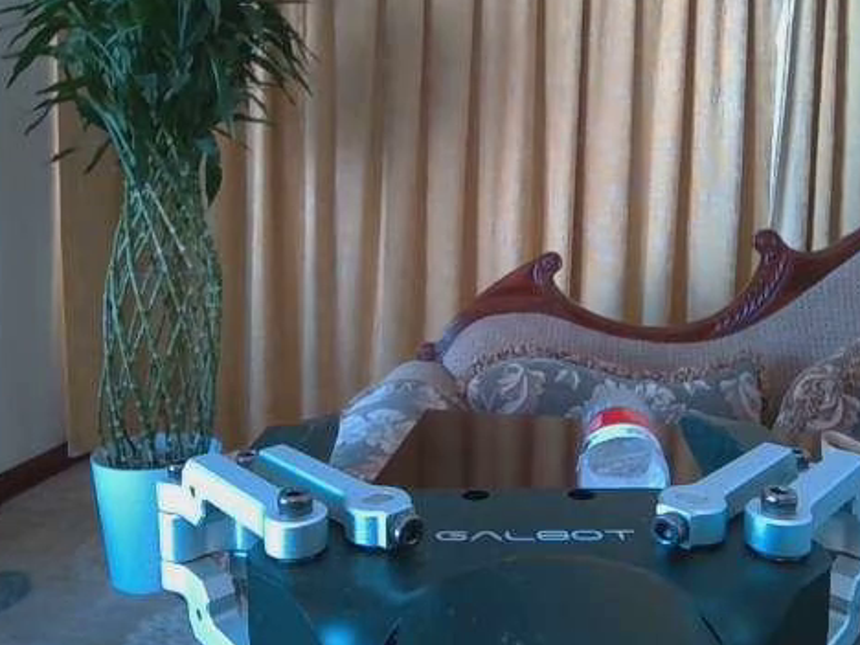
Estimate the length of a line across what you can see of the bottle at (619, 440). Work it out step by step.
True span: about 5.7 cm
Edges: (583, 440), (658, 440)
Apparent span = 658 - 583 = 75 px
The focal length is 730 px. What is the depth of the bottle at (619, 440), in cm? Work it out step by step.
Distance from the camera = focal length * true span / apparent span = 730 * 5.7 / 75 = 55.5 cm
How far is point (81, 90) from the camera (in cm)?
183.8
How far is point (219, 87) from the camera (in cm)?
174.8
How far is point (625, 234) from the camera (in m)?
2.413
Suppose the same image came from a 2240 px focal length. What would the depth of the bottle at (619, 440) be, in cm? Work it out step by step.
Distance from the camera = focal length * true span / apparent span = 2240 * 5.7 / 75 = 170.2 cm
